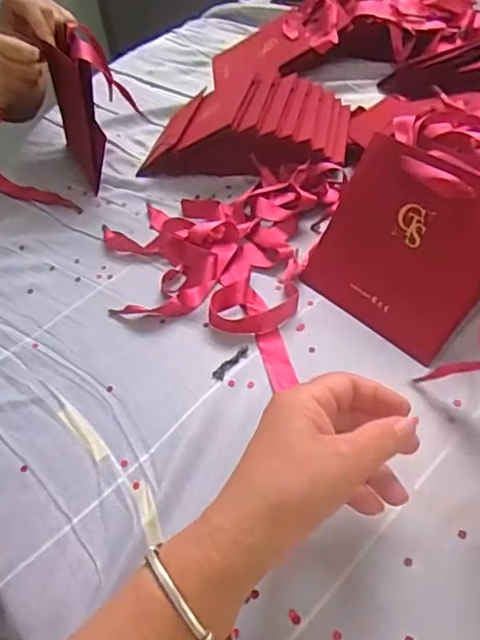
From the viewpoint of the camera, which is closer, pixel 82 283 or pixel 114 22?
pixel 82 283

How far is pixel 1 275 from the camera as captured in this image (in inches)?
22.23

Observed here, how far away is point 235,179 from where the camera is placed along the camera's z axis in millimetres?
641

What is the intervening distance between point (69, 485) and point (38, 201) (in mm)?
366

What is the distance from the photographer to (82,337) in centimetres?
48.2

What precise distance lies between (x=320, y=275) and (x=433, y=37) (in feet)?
1.557

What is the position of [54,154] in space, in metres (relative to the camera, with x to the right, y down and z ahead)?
(-0.234, -0.209, 0.715)

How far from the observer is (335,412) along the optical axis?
12.35 inches

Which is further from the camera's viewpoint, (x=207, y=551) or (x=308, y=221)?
(x=308, y=221)

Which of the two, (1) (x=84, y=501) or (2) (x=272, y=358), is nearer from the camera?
(1) (x=84, y=501)

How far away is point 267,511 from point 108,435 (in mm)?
192

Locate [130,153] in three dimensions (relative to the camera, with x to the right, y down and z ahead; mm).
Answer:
(-133, -201, 685)

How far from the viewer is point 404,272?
0.448m

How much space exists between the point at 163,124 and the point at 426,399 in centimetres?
53.2

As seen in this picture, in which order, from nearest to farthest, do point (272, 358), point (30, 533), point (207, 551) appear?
point (207, 551), point (30, 533), point (272, 358)

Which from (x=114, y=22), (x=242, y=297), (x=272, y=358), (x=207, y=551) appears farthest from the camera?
(x=114, y=22)

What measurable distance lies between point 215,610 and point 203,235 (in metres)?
0.349

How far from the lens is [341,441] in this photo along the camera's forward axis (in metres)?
0.277

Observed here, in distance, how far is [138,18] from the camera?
1.570 metres

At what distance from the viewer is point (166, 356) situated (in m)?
0.456

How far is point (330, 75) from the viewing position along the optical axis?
2.596 ft

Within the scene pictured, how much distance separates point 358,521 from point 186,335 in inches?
8.18

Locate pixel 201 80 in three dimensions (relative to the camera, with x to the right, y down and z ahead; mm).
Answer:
(-58, -360, 851)
